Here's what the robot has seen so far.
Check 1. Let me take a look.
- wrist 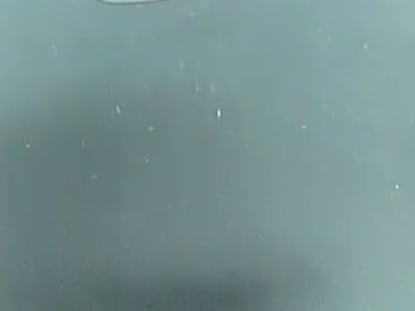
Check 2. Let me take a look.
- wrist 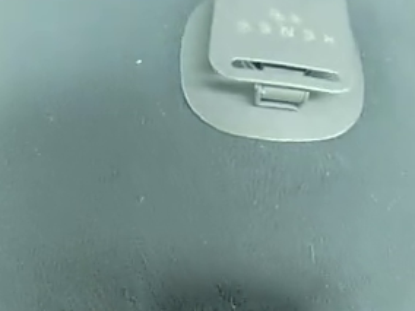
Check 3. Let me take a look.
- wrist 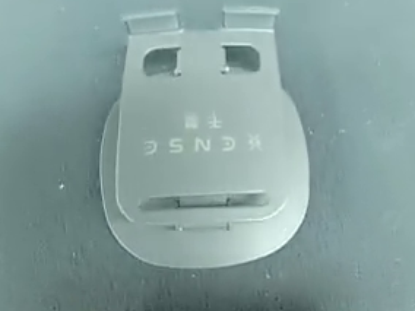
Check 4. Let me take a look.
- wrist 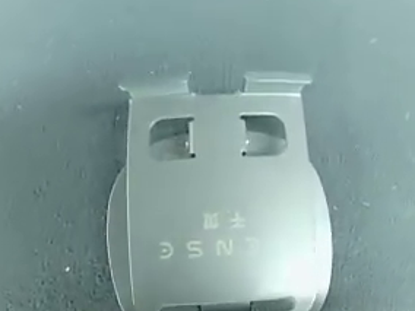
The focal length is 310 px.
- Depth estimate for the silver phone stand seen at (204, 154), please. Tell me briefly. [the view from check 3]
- 10.5 cm or so.
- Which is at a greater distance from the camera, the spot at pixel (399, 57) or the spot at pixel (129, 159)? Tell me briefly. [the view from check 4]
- The spot at pixel (399, 57), by depth.
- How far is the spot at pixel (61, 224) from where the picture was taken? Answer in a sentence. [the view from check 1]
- The camera is 13.6 cm from the spot at pixel (61, 224).
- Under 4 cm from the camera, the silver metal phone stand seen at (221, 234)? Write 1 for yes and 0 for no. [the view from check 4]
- 0
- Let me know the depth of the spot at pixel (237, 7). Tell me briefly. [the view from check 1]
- Maybe 16.2 cm.
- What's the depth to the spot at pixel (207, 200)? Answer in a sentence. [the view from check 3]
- It's about 10.3 cm away.
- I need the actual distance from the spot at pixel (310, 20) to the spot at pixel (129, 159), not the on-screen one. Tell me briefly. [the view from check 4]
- About 10.7 cm.
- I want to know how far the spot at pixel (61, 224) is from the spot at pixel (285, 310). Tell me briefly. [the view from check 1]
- Close to 11.9 cm.
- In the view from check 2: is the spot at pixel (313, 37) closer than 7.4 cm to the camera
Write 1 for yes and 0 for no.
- 0
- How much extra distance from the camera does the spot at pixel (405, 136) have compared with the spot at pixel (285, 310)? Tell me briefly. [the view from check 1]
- Around 2.1 cm deeper.
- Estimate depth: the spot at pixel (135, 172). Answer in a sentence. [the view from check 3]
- It's roughly 10.4 cm from the lens.
